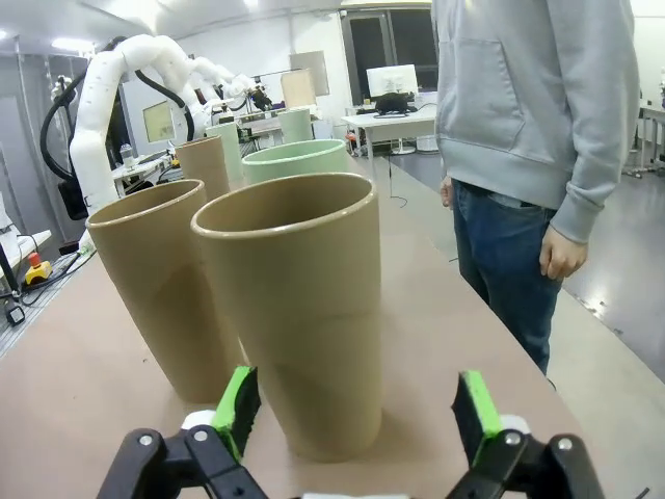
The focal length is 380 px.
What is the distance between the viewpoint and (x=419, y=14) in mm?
5577

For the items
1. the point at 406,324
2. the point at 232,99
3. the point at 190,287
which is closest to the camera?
the point at 190,287

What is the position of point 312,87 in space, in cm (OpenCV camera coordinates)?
(-14.3, -123.5, 246.5)

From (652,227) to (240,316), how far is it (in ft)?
11.061

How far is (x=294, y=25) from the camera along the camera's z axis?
5.278 meters

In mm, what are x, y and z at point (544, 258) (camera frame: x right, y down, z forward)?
(372, -5, 581)

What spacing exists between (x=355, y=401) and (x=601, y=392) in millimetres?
1481

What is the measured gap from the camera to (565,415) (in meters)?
0.207

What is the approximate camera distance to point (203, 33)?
502.4 centimetres

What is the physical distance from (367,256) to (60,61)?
5560mm

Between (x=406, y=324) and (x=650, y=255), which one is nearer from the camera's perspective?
(x=406, y=324)

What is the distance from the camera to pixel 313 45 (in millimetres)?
5490

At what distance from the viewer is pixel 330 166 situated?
10.90 inches

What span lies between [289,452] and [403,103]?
2212 mm

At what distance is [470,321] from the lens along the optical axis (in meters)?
0.322

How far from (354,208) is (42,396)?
384mm

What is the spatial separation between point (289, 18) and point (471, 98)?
6009 millimetres

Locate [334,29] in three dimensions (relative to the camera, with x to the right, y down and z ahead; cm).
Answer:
(2.9, -388.7, 543.9)

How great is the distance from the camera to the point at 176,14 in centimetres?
395.2

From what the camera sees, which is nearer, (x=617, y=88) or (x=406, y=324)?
(x=406, y=324)

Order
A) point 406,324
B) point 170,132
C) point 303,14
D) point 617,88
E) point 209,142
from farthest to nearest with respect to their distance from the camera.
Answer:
point 303,14 → point 170,132 → point 209,142 → point 617,88 → point 406,324

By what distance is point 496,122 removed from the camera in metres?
0.552

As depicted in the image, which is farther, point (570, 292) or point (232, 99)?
point (232, 99)
